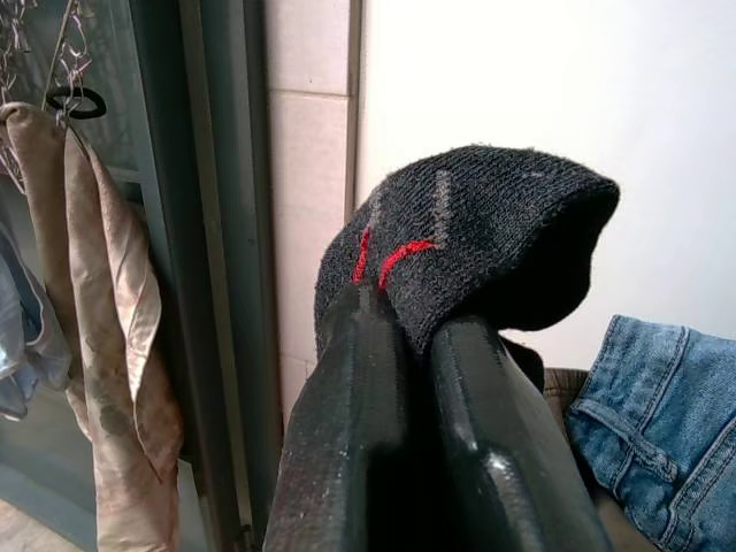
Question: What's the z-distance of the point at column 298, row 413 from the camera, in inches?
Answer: About 2.6 inches

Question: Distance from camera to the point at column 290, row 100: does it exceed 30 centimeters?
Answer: Yep

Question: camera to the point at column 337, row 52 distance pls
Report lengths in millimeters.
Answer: About 412 millimeters

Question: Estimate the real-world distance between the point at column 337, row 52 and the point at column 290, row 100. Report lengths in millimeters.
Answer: About 67 millimeters

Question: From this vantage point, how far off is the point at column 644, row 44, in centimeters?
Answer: About 33.1 centimeters

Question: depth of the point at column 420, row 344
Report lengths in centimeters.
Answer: About 7.4 centimeters

